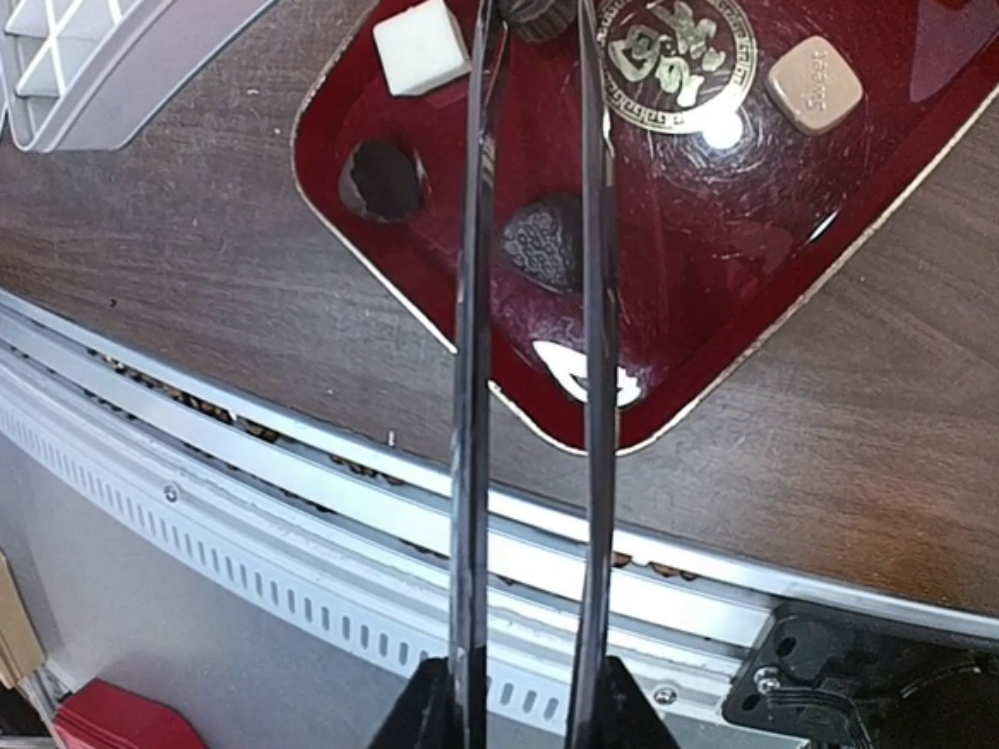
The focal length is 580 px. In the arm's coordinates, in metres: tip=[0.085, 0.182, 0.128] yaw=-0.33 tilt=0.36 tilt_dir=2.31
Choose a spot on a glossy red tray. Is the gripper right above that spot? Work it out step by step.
Glossy red tray: pixel (734, 227)
Where the gripper would land: (625, 442)
Gap right in the picture ≈ 0.034 m
Gap up in the picture ≈ 0.076 m
Picture right, in the arm's axes = (cos(yaw), sin(yaw)) = (cos(-0.33), sin(-0.33)) = (0.946, -0.324)
Picture up, in the arm's axes = (-sin(yaw), cos(yaw)) = (0.324, 0.946)
Move = gap right × picture right + gap up × picture up = 0.034 × (0.946, -0.324) + 0.076 × (0.324, 0.946) = (0.057, 0.061) m
Target = tip + move = (0.085, 0.182) + (0.057, 0.061) = (0.142, 0.243) m
Distance to move = √(0.057² + 0.061²) = 0.083 m
Lined up (within 0.02 m)? 0.083 ≥ 0.02, so no
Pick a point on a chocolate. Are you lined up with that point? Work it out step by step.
Chocolate: pixel (544, 235)
Where the gripper would land: (625, 442)
Gap right in the picture ≈ -0.024 m
Gap up in the picture ≈ 0.072 m
Picture right, in the arm's axes = (cos(yaw), sin(yaw)) = (cos(-0.33), sin(-0.33)) = (0.946, -0.324)
Picture up, in the arm's axes = (-sin(yaw), cos(yaw)) = (0.324, 0.946)
Move = gap right × picture right + gap up × picture up = -0.024 × (0.946, -0.324) + 0.072 × (0.324, 0.946) = (0.001, 0.076) m
Target = tip + move = (0.085, 0.182) + (0.001, 0.076) = (0.086, 0.258) m
Distance to move = √(0.001² + 0.076²) = 0.076 m
Lined up (within 0.02 m)? 0.076 ≥ 0.02, so no
